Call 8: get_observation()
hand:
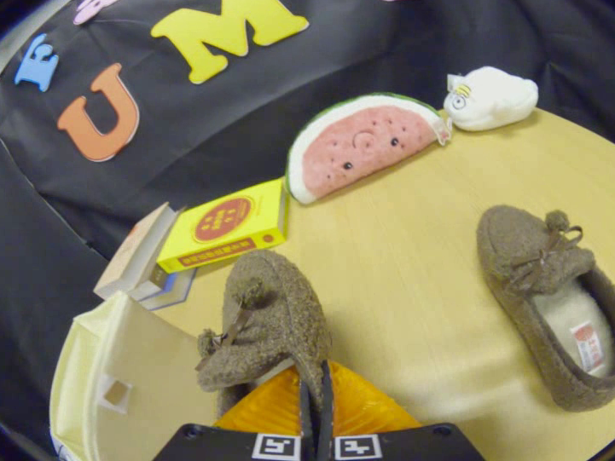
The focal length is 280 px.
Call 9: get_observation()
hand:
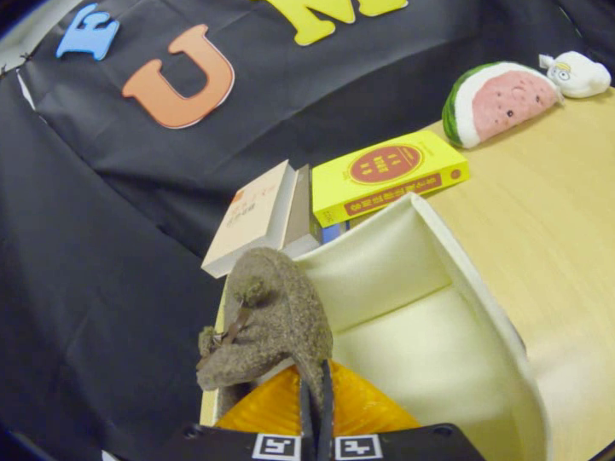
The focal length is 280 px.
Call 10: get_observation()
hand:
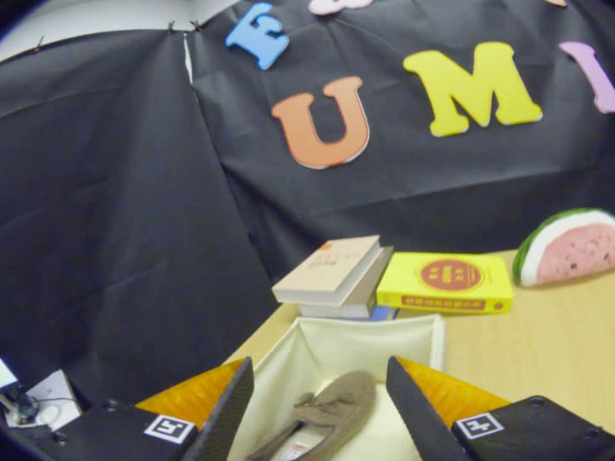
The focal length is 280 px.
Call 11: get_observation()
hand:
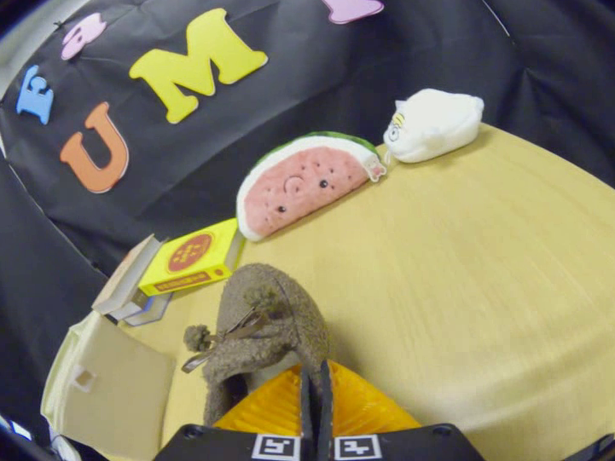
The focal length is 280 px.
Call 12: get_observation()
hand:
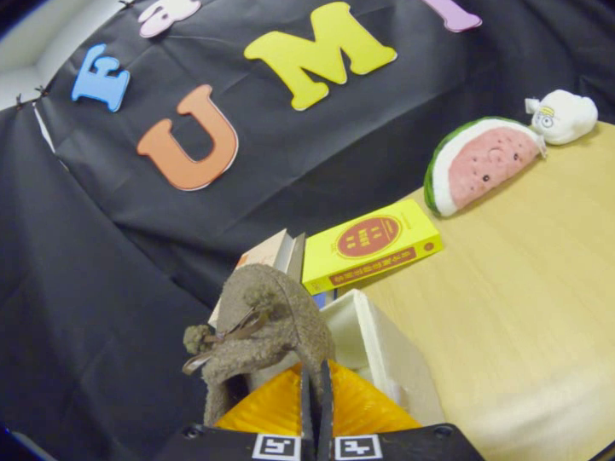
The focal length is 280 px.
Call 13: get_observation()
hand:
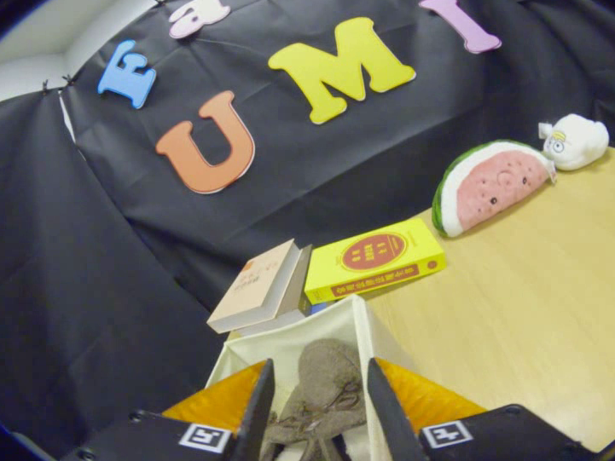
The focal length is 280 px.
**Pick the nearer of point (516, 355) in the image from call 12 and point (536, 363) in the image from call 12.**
It looks like point (536, 363) in the image from call 12 is nearer.

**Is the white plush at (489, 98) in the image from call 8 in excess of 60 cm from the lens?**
No.

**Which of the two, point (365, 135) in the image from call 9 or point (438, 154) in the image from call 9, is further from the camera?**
Point (365, 135) in the image from call 9 sits farther back.

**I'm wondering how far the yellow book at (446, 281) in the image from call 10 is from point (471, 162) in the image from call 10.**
I get 43.3 cm.

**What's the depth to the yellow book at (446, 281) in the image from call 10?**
48.5 cm, roughly.

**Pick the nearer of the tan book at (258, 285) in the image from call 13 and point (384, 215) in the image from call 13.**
The tan book at (258, 285) in the image from call 13 is nearer the lens.

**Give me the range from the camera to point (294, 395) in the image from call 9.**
Roughly 10.2 cm.

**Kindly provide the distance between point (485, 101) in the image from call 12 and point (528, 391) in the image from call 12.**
Just about 87.2 cm.

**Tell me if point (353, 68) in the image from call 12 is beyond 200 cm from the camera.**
No.

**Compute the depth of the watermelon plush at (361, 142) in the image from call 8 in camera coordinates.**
About 41.9 cm.

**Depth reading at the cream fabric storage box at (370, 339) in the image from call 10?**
It's about 29.5 cm away.

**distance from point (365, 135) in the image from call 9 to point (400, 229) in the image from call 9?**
Roughly 61.0 cm.

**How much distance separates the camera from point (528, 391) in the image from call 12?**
15.7 cm.

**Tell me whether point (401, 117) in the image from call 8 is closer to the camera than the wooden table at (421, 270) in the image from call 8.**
No.

